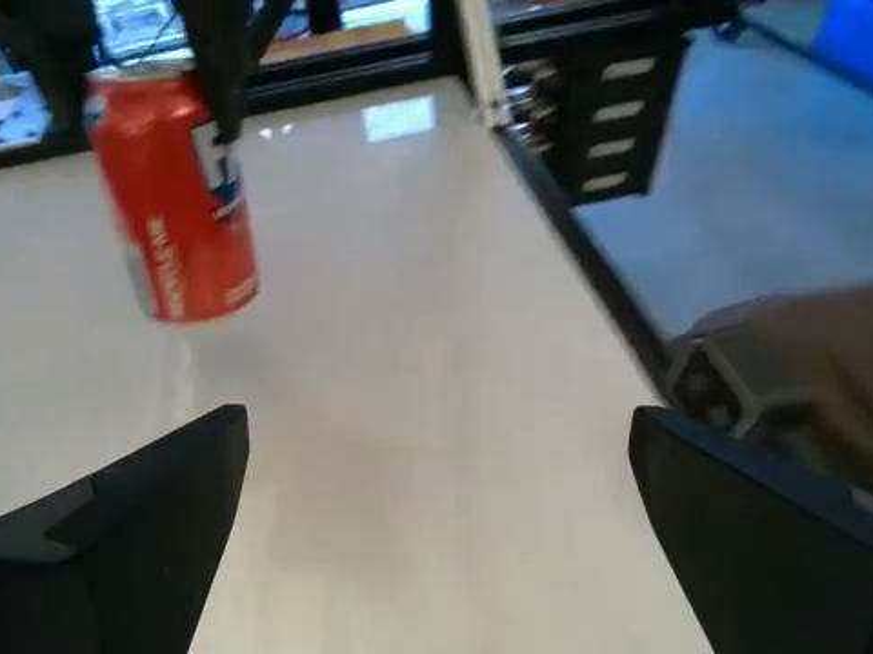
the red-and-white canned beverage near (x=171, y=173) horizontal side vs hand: Left
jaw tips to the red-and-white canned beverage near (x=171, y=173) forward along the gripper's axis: 16 centimetres
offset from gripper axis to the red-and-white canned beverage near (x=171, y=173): 9 centimetres to the left, then 3 centimetres up
